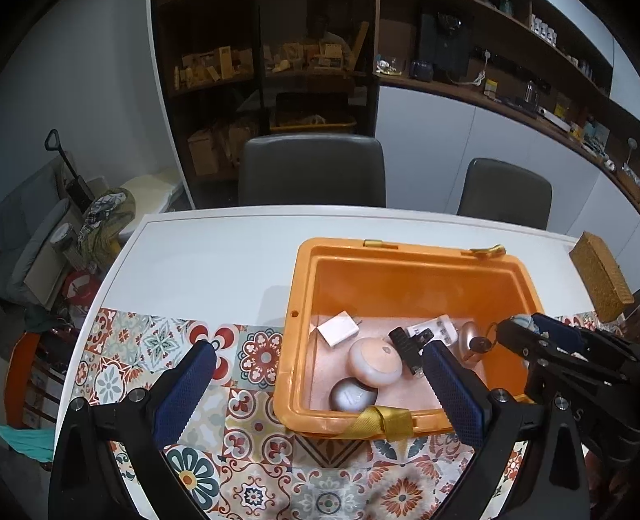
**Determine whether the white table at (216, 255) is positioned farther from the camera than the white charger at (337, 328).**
Yes.

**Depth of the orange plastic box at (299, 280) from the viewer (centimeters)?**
Roughly 24.1 cm.

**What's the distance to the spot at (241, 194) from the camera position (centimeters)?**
Its depth is about 63.8 cm.

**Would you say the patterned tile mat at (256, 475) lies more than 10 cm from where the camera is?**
Yes.

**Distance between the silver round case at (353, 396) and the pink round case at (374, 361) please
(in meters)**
Estimated: 0.048 m.

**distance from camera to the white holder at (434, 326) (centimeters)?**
The white holder at (434, 326) sits about 33.7 cm away.

